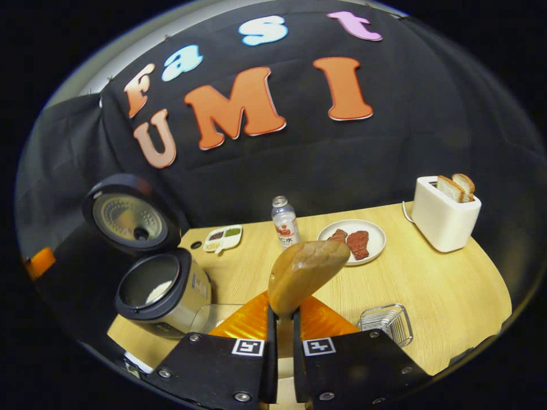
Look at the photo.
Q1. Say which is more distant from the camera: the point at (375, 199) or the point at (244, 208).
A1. point at (244, 208)

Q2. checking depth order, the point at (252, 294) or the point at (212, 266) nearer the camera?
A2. point at (252, 294)

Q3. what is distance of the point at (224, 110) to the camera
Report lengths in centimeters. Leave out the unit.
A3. 58.5

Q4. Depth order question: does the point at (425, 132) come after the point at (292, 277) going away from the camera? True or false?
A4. true

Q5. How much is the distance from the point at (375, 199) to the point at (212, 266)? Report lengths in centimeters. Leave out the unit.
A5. 67.8

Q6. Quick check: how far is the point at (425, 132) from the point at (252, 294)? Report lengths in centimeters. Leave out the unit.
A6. 86.8

